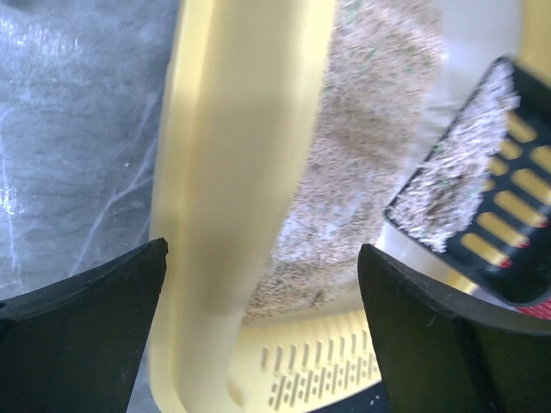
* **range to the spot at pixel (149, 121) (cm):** 23
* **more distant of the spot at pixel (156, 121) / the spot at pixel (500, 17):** spot at pixel (500, 17)
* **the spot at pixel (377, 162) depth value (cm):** 33
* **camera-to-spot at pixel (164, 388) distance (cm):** 20
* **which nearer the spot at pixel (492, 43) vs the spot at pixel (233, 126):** spot at pixel (233, 126)
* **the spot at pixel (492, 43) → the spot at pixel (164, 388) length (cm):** 37
